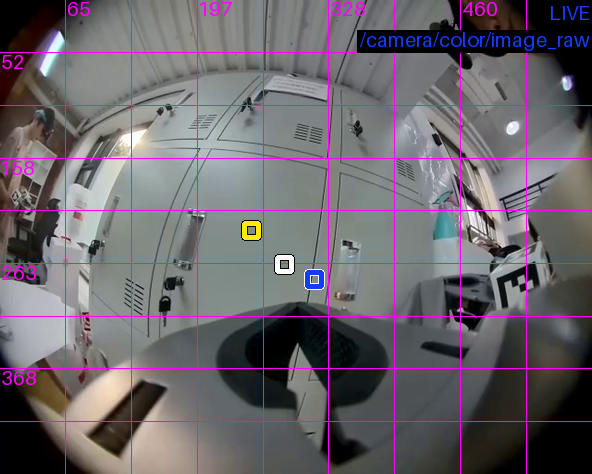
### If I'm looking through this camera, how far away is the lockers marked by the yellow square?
around 22.9cm

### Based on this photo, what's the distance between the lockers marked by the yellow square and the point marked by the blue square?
around 13.4cm

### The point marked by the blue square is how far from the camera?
around 22.7cm

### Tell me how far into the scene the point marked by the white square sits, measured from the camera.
around 22.5cm

